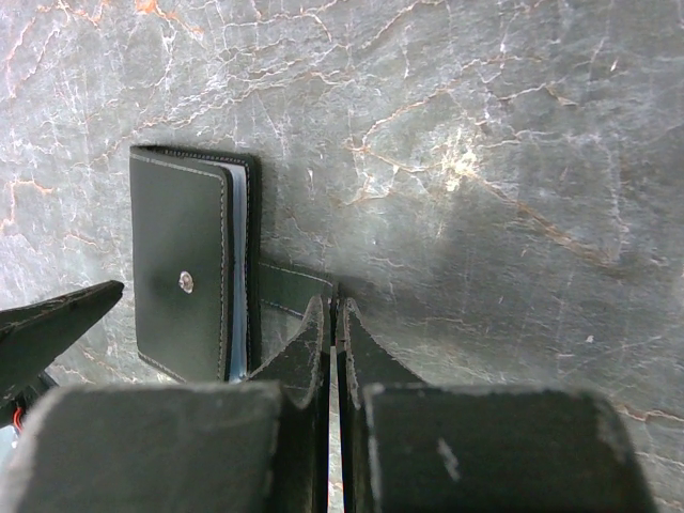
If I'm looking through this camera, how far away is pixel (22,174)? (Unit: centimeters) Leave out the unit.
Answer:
31
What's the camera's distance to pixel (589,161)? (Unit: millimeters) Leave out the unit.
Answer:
102
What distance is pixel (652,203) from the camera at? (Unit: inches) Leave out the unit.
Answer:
4
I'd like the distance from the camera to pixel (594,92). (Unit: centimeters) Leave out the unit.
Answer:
10
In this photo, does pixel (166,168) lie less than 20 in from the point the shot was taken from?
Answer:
yes
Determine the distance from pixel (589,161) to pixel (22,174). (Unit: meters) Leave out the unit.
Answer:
0.37
